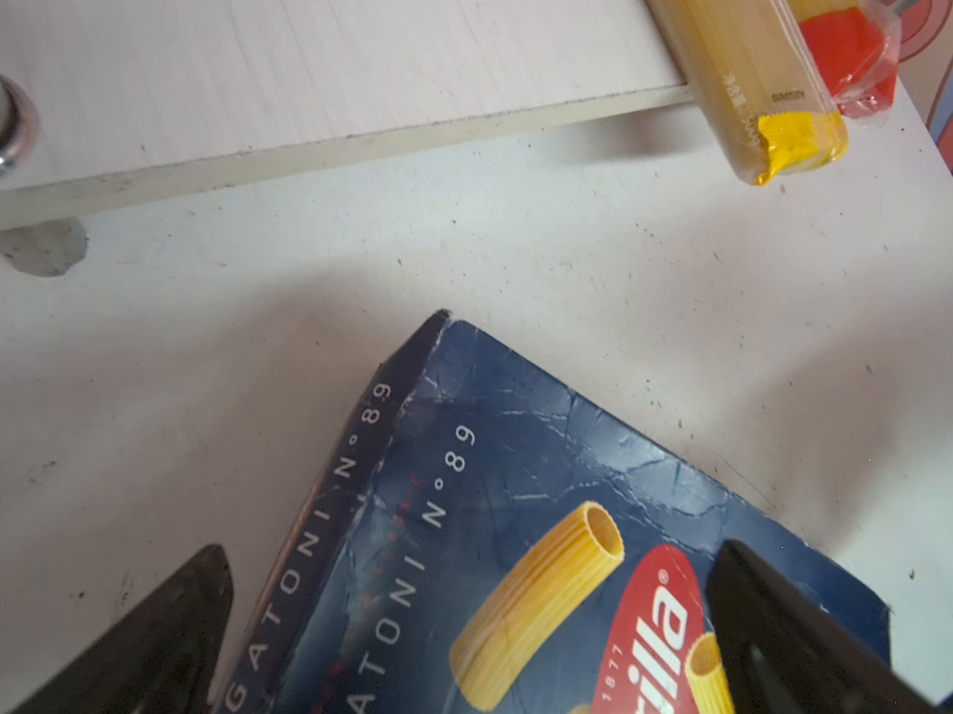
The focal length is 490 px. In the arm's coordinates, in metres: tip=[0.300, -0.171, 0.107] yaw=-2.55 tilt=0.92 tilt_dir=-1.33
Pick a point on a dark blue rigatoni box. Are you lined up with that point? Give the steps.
Dark blue rigatoni box: pixel (474, 450)
Where the gripper would land if lowered vertically: (408, 561)
Error right in the picture ≈ 0.017 m
Error up in the picture ≈ 0.026 m
Picture right, in the arm's axes = (cos(yaw), sin(yaw)) = (cos(-2.55), sin(-2.55)) = (-0.830, -0.558)
Picture up, in the arm's axes = (-sin(yaw), cos(yaw)) = (0.558, -0.830)
Move = error right · picture right + error up · picture up = 0.017 · (-0.830, -0.558) + 0.026 · (0.558, -0.830) = (0.000, -0.031) m
New position = tip + move = (0.300, -0.171) + (0.000, -0.031) = (0.300, -0.202) m
Length of the move = √(0.000² + (-0.031)²) = 0.031 m
Lined up (within 0.02 m)? 0.031 ≥ 0.02, so no
